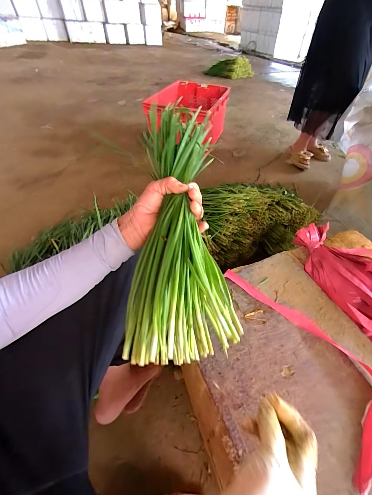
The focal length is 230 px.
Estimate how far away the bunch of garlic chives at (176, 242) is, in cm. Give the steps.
Opposite edges: (199, 108), (177, 366)
Actual size ~ 38.1 cm
Size in the image = sqrt((199 - 177)**2 + (366 - 108)**2) = 259 px
Depth = focal length * actual size / size in the image = 230 * 38.1 / 259 = 33.8 cm
